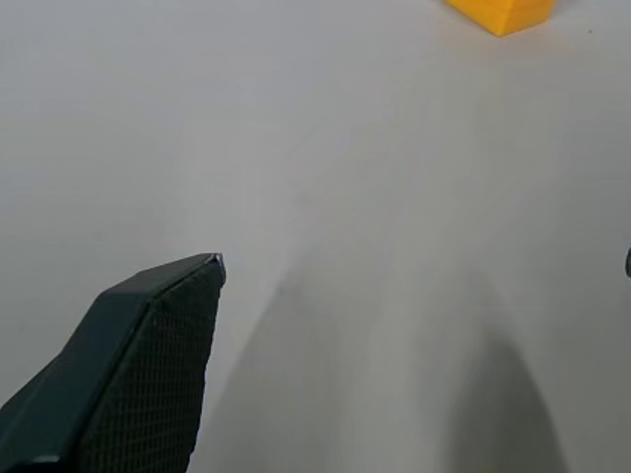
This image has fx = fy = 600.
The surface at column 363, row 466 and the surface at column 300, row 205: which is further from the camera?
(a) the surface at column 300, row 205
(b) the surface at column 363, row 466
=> a
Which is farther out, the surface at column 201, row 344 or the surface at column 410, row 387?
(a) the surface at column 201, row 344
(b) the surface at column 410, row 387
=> b
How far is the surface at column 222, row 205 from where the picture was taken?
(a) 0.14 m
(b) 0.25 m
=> a
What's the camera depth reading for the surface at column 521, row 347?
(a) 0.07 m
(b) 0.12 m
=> b
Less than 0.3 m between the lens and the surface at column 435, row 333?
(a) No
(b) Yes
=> b
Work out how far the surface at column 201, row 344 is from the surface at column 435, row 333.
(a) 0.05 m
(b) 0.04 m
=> a
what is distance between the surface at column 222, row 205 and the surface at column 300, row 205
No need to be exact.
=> 0.02 m
